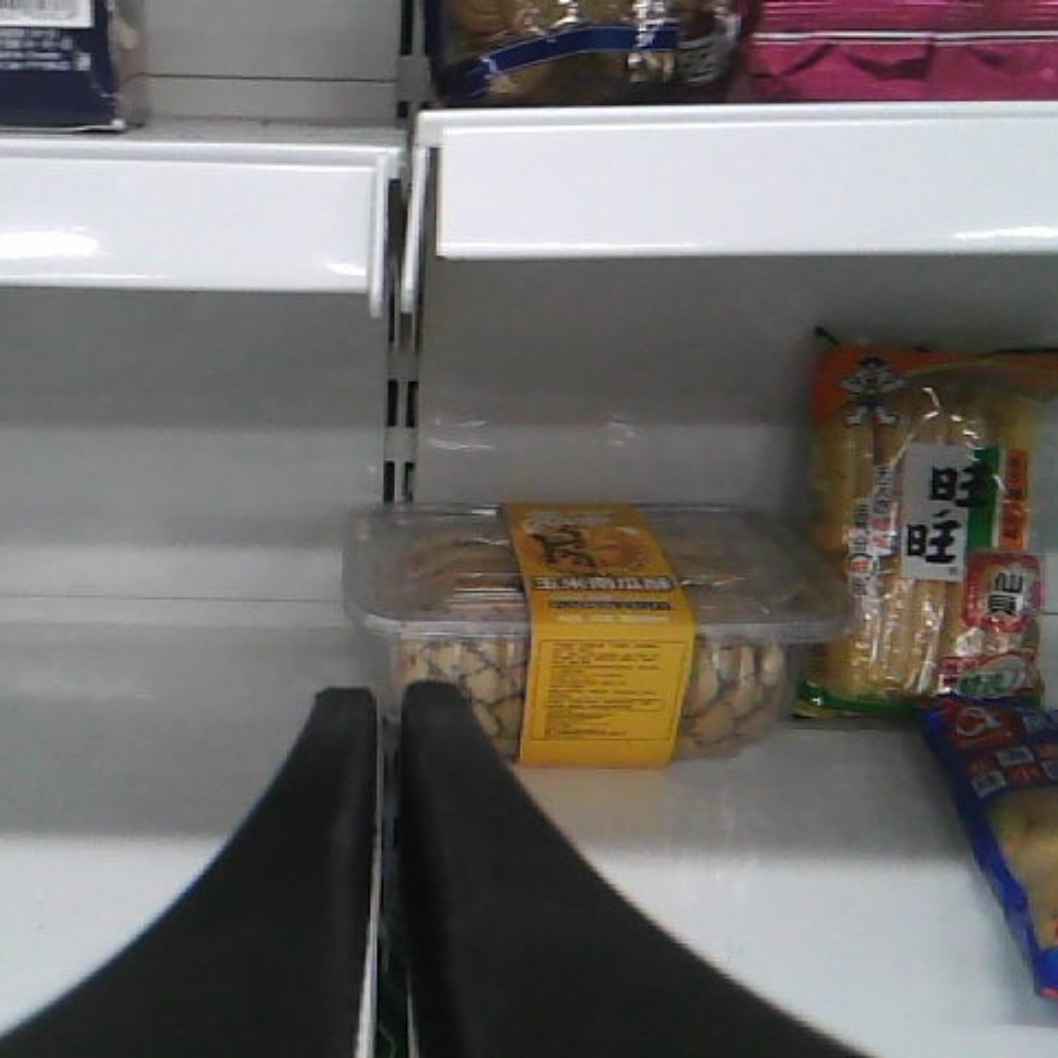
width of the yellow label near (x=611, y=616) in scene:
7 centimeters
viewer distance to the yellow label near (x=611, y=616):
49 centimeters
